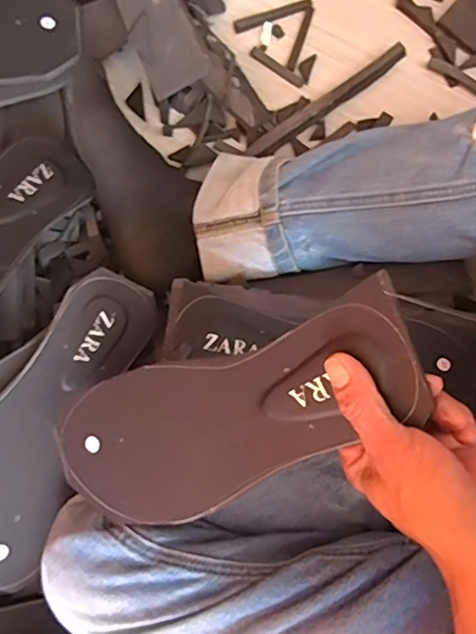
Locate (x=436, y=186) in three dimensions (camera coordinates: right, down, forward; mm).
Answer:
(153, -100, 422)

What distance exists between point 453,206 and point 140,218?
0.256 m

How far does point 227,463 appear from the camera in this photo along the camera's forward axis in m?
0.347

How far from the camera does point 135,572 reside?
371 millimetres

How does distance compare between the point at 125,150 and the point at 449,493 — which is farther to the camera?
the point at 125,150

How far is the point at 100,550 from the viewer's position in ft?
1.230

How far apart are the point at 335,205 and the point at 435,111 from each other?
0.654 feet

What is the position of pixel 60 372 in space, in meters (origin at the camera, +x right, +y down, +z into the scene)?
(-0.142, 0.044, 0.457)

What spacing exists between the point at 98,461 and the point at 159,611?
0.104m

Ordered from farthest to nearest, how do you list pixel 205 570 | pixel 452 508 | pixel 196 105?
1. pixel 196 105
2. pixel 205 570
3. pixel 452 508

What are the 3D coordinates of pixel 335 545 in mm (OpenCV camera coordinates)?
(70, 164, 401)

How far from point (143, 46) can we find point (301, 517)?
0.436 meters

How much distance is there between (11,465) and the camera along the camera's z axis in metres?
0.445

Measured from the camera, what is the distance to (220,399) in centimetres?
34.8

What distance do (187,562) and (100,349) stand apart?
184 millimetres

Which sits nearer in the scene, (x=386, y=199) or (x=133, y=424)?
(x=133, y=424)

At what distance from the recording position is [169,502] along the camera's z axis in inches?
14.41

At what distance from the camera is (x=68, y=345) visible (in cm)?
46.0

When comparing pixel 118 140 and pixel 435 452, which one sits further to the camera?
pixel 118 140

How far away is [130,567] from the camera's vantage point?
1.217 feet

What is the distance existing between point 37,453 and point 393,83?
491 mm

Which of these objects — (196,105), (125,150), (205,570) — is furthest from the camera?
(196,105)

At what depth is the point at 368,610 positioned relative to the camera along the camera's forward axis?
0.373m
